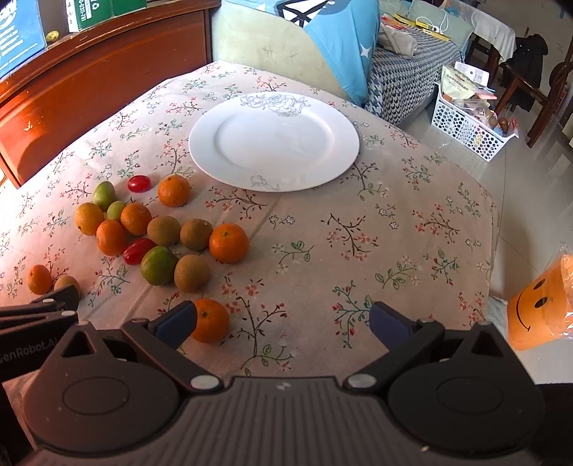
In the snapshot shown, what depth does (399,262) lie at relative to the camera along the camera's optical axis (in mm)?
232

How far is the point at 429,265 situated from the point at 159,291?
24.8 cm

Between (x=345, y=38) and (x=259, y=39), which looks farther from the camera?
(x=259, y=39)

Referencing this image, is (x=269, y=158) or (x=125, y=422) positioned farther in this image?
(x=269, y=158)

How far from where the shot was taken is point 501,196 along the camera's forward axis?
2.684ft

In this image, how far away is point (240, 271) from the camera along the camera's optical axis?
21.7 cm

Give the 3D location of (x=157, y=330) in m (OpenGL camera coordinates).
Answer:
(-0.047, -0.034, -0.089)

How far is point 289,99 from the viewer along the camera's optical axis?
0.348 m

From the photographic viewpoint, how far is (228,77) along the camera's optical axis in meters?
0.408

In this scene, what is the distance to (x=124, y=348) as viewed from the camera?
7.4 cm

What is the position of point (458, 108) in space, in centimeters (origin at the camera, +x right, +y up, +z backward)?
(76.0, 56.9, -85.6)

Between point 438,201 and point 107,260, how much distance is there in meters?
0.363

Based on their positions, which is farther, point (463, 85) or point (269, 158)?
point (463, 85)

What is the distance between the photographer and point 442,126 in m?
0.993

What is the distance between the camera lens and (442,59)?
0.810 metres

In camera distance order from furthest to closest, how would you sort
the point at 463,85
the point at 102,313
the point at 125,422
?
the point at 463,85, the point at 102,313, the point at 125,422

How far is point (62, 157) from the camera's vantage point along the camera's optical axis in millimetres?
293

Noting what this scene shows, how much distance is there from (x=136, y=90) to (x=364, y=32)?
389 millimetres

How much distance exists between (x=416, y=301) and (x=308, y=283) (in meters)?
0.100

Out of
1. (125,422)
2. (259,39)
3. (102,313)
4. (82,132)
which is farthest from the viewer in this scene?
(259,39)

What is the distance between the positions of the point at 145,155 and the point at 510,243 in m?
1.077

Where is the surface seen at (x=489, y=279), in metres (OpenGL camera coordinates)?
(0.227, -0.042, -0.225)

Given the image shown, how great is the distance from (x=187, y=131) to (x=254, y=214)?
17.6cm
